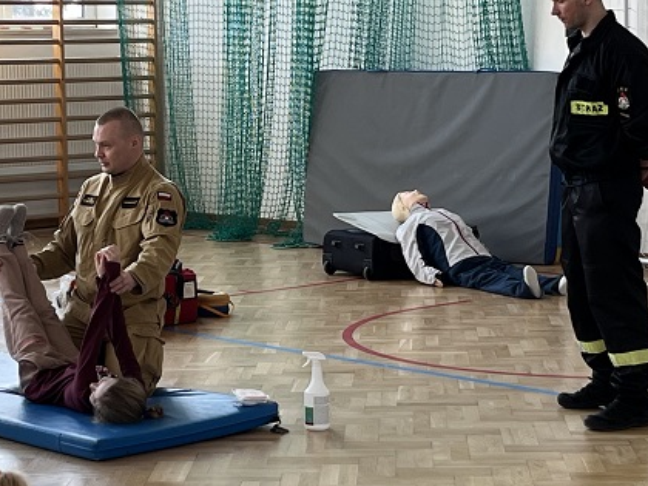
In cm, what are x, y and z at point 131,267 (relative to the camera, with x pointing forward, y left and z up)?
(546, 69, -9)

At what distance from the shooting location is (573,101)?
559 centimetres

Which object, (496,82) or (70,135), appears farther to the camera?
(70,135)

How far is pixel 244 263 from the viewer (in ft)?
34.5

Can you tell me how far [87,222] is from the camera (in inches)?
231

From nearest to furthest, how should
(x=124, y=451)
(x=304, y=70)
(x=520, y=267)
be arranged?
(x=124, y=451)
(x=520, y=267)
(x=304, y=70)

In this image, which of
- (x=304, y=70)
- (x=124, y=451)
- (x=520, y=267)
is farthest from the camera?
(x=304, y=70)

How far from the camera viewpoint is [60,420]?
536cm

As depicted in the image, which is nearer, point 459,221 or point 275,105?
point 459,221

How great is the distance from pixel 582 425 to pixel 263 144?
6.47 metres

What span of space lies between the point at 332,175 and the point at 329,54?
95 cm

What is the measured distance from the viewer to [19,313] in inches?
226

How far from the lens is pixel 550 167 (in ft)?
33.3

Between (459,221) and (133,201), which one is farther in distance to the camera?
(459,221)

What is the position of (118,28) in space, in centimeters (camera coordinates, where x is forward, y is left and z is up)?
(1302, 175, 183)

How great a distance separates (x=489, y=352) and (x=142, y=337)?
6.77 ft

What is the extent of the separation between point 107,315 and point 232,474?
813 millimetres

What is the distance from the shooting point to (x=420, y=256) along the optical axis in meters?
9.52

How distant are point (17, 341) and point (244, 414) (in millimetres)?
929

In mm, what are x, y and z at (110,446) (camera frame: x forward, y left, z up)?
(5090, 711, -678)

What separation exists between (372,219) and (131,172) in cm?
434

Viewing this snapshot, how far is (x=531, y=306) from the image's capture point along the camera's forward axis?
28.1 ft

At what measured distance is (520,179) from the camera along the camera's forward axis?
10.3m
